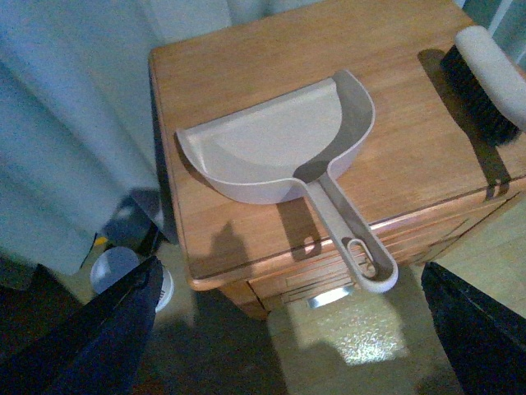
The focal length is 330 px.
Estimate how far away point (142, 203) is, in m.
0.67
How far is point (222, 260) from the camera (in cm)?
34.8
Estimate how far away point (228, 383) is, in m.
0.73
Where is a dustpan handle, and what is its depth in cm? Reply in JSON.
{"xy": [348, 228], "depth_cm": 27.9}
